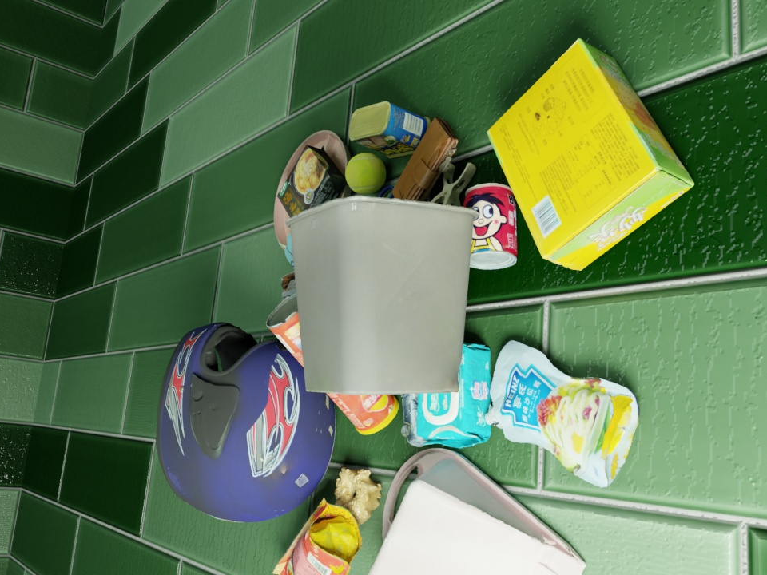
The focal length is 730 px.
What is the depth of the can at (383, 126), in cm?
112.1
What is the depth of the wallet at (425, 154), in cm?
105.7
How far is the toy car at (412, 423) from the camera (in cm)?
97.6
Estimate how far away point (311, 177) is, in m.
1.236
